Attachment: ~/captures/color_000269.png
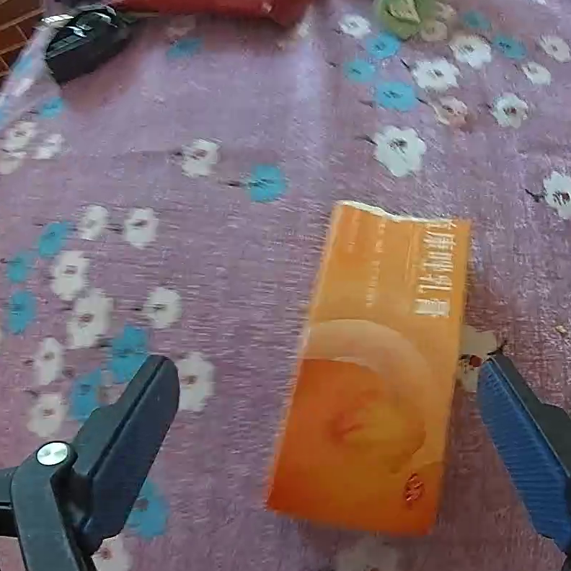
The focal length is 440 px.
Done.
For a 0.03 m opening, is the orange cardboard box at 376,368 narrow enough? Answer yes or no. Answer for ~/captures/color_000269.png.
no
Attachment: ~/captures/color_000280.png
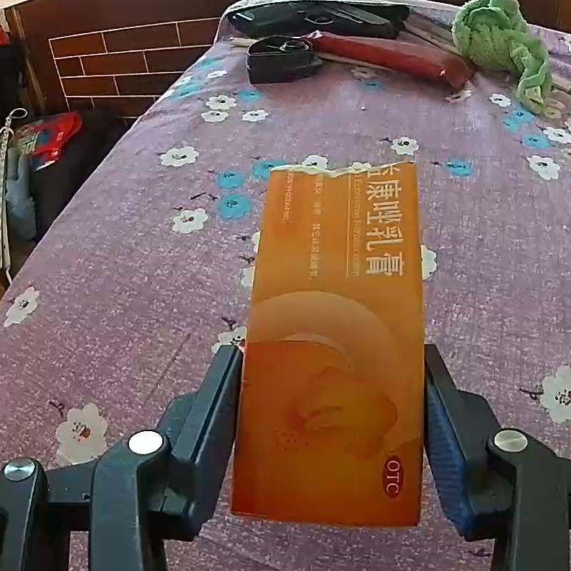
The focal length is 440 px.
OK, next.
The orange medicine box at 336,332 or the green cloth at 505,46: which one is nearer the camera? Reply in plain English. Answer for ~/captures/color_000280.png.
Of the orange medicine box at 336,332 and the green cloth at 505,46, the lower depth value goes to the orange medicine box.
